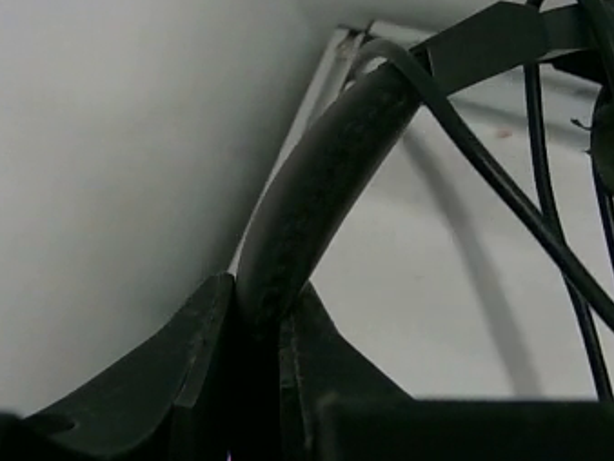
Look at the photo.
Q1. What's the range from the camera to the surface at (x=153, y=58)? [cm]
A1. 41.4 centimetres.

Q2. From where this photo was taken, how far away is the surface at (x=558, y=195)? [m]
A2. 0.419 metres.

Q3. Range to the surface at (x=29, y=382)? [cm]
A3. 41.3 centimetres.

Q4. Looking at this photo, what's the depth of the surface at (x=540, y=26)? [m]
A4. 0.136 metres.

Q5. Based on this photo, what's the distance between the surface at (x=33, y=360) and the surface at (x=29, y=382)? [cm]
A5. 1.5 centimetres.

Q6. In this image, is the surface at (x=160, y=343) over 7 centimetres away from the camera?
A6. Yes.

